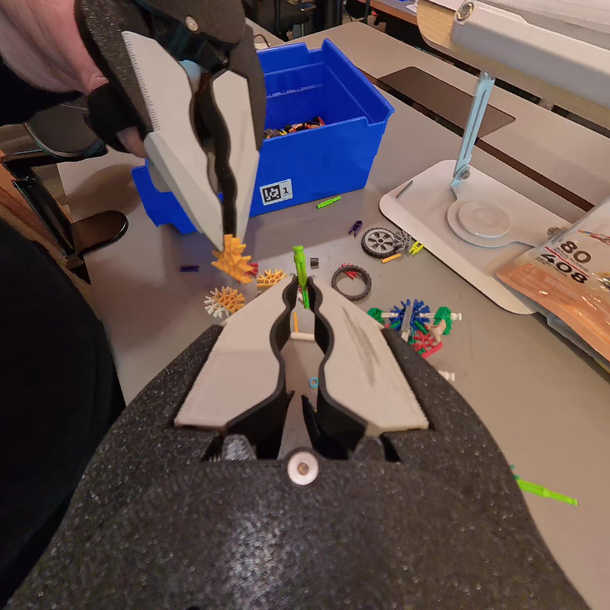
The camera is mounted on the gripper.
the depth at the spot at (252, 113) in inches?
approximately 6.3 in

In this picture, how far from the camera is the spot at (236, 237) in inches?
approximately 6.0 in

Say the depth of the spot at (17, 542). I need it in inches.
approximately 6.1 in

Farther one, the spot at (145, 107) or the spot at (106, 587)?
the spot at (145, 107)

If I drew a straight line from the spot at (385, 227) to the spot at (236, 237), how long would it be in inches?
approximately 9.5 in

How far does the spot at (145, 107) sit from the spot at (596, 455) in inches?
approximately 15.5 in

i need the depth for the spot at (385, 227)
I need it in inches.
approximately 13.2 in

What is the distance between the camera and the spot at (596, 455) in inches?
approximately 8.3 in

